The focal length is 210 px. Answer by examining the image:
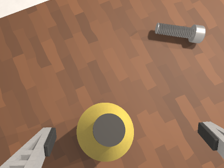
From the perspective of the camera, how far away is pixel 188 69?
0.380 meters

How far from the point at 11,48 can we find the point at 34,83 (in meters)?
0.075

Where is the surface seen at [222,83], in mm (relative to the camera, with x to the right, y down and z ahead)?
(193, -1, 380)

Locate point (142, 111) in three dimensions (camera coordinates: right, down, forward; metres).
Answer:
(0.050, 0.045, 0.353)

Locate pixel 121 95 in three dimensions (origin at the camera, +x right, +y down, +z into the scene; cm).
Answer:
(1.5, 2.0, 35.6)

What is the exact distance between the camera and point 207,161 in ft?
1.132

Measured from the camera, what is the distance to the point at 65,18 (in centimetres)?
38.0

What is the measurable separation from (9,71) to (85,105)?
13.9cm

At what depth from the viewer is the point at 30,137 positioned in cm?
32.4

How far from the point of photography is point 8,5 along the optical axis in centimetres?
114.6

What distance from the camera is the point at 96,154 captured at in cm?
22.3

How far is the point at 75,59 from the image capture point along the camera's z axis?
1.190 ft

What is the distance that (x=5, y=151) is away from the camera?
31.5cm

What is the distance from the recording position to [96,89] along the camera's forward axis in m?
0.354
